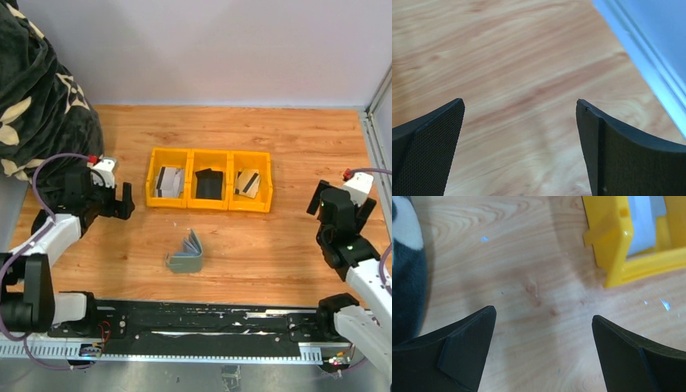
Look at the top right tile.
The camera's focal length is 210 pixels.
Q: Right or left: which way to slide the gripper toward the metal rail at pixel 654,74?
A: Right
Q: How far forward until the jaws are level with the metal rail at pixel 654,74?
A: 5.1 in
